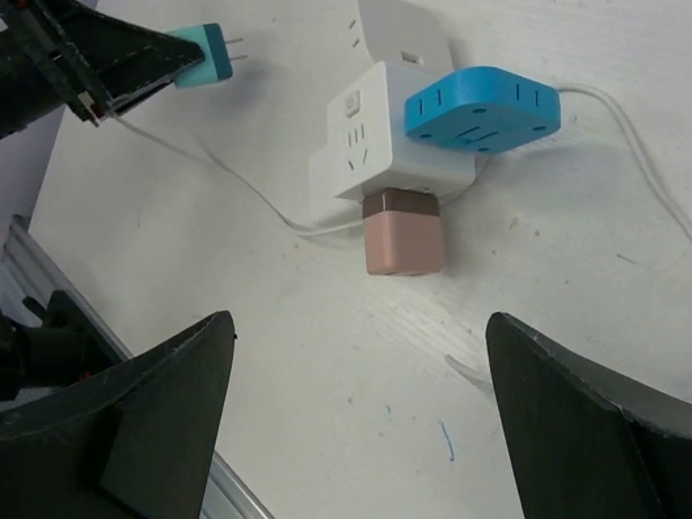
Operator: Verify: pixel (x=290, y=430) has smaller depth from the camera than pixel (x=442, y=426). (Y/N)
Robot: N
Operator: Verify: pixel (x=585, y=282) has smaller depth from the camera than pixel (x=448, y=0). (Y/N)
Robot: Y
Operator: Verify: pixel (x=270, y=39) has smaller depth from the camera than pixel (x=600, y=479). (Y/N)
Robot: N
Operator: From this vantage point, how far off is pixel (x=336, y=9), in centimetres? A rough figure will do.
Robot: 40 centimetres
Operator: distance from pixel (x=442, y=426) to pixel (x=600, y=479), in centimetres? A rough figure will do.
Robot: 24 centimetres
